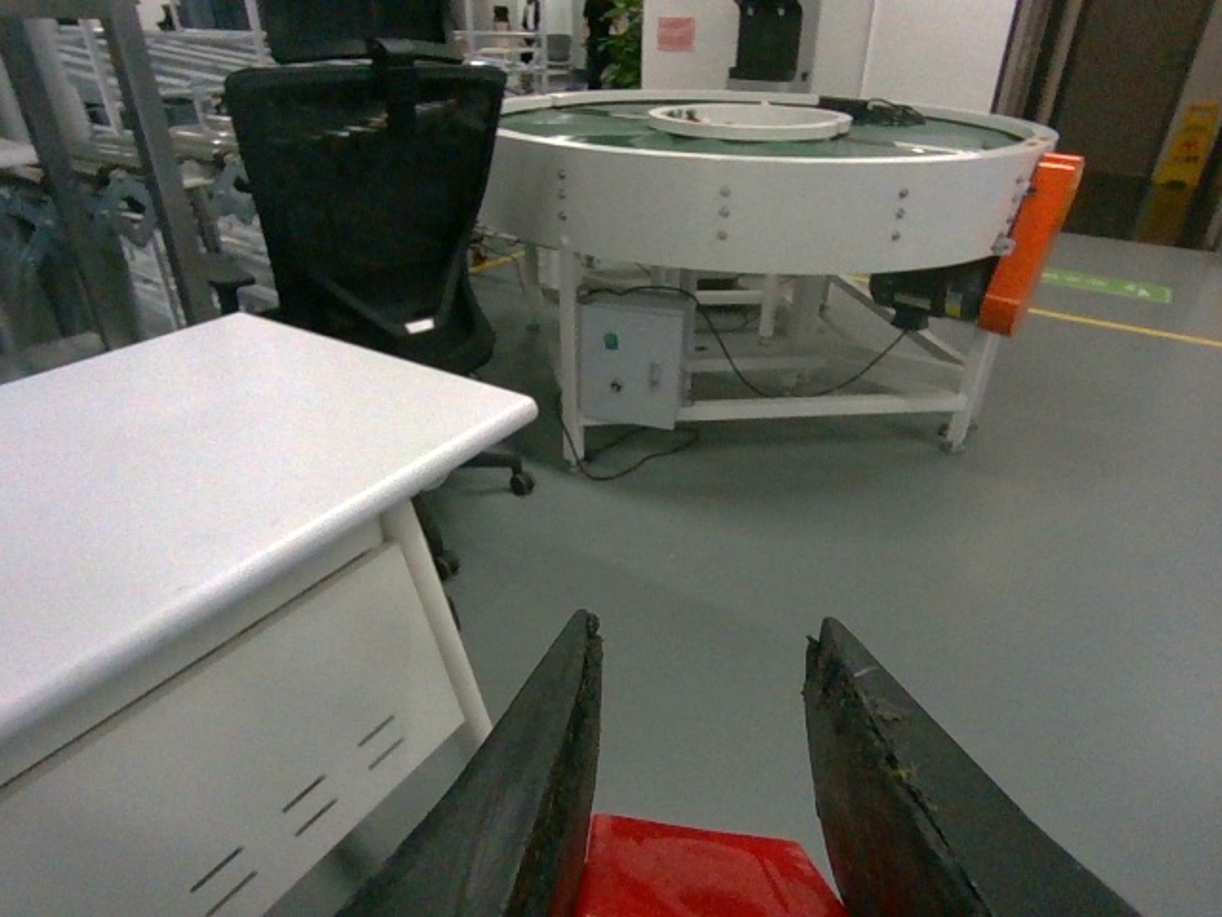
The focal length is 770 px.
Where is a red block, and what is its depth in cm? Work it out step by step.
Location: (697, 870)
Opposite edges: (585, 865), (814, 865)
Span in the image = 814 - 585 = 229 px
Actual span ≈ 2.8 cm
Depth = focal length · actual span / span in the image = 770 · 2.8 / 229 = 9.4 cm
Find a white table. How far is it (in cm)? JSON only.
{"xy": [212, 480], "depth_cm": 62.7}
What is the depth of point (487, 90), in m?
1.406
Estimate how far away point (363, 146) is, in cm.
128.7
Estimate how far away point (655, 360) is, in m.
1.904
